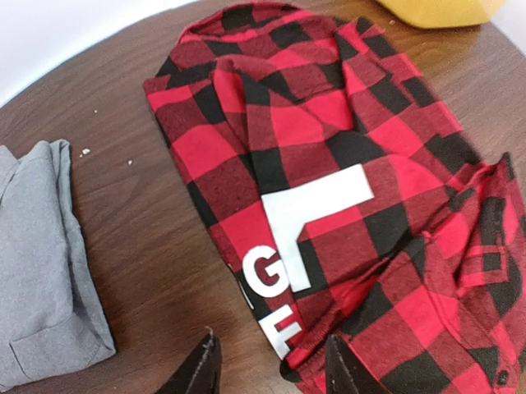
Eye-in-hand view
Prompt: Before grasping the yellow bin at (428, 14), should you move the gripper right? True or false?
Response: true

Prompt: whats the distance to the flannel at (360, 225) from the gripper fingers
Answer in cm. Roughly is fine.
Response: approx. 12 cm

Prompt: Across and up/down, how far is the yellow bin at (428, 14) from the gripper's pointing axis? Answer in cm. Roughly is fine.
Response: right 21 cm / up 21 cm

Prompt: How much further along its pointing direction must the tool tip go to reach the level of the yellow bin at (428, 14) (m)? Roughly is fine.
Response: approx. 0.29 m

